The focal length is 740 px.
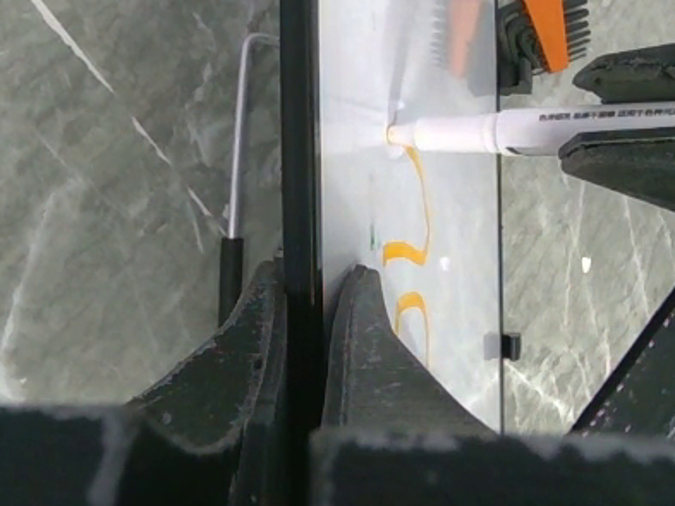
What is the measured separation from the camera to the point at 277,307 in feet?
0.386

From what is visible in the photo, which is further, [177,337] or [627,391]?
[627,391]

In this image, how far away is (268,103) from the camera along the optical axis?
36.0 centimetres

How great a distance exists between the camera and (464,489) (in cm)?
3.4

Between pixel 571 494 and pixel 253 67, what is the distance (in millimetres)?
339

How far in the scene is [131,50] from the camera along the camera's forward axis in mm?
324

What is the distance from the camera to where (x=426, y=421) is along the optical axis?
78 millimetres

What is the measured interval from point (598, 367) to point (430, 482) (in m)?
0.486

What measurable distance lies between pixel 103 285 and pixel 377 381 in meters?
0.260

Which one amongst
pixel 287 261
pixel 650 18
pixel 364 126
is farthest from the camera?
pixel 650 18

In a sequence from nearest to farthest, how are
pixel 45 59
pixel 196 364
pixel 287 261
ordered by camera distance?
pixel 196 364 < pixel 287 261 < pixel 45 59

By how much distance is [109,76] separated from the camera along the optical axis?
321mm

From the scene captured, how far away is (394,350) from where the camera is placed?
0.331 feet

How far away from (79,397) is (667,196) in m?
0.266

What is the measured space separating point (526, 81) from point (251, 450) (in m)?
0.395

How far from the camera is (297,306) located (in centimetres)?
12.0

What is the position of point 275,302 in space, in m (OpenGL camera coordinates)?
(-0.010, -0.008, -0.120)

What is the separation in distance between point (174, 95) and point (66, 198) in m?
0.066

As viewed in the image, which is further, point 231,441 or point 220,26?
point 220,26

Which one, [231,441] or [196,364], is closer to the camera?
[231,441]

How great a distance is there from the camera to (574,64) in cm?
45.8

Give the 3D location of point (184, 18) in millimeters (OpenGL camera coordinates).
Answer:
(-70, 108, -335)

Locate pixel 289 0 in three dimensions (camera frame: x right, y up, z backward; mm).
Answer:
(-8, 43, -123)
